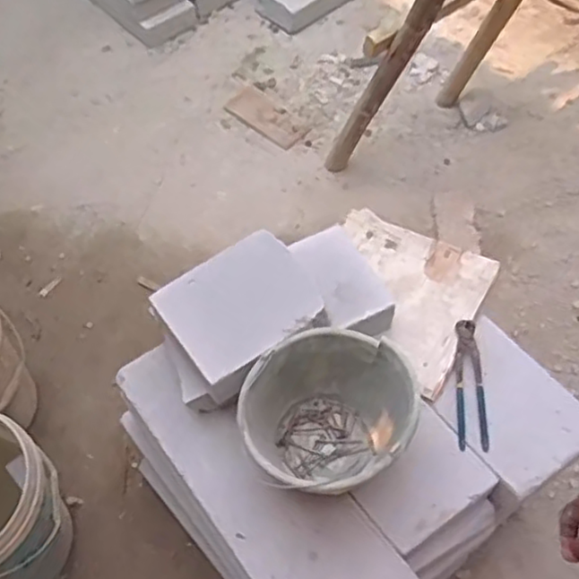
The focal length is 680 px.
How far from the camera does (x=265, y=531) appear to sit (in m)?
1.00

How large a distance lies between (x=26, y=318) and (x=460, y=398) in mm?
1140

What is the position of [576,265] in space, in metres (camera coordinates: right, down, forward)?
(0.736, -0.056, 1.812)

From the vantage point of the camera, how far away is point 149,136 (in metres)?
2.11

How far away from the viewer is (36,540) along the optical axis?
122.2 centimetres

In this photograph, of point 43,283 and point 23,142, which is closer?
point 43,283

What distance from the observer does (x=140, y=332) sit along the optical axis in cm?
173.6

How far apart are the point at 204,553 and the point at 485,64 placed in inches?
67.20

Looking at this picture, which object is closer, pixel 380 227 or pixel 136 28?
pixel 380 227

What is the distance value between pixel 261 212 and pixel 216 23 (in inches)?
34.10

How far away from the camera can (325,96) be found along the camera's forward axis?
219.9 centimetres

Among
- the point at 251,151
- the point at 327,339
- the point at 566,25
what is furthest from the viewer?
the point at 566,25

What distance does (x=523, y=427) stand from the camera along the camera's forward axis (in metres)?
1.10

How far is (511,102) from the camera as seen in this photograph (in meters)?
2.13

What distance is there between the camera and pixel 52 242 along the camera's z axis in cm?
186.1

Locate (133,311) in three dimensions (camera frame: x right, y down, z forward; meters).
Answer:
(-0.413, 0.059, 1.769)

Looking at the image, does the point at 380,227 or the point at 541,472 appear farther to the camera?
the point at 380,227

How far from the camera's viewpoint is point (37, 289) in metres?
1.78

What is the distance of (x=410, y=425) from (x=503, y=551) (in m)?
0.69

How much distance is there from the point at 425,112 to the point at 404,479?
4.626 feet

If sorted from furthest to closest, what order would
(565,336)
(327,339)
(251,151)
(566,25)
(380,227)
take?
1. (566,25)
2. (251,151)
3. (565,336)
4. (380,227)
5. (327,339)

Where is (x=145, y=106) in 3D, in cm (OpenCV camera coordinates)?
(-46.2, -58.0, 220.3)

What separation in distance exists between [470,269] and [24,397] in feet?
3.36
